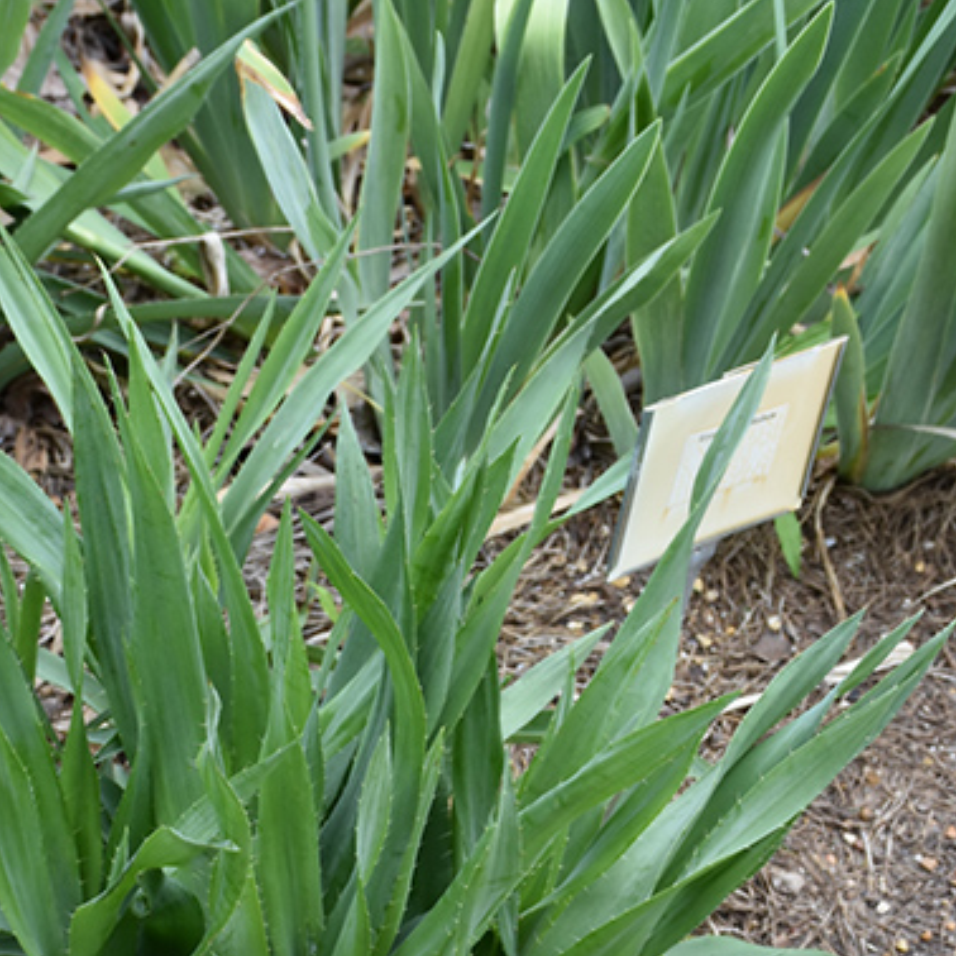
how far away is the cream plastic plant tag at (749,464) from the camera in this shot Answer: About 1134 mm
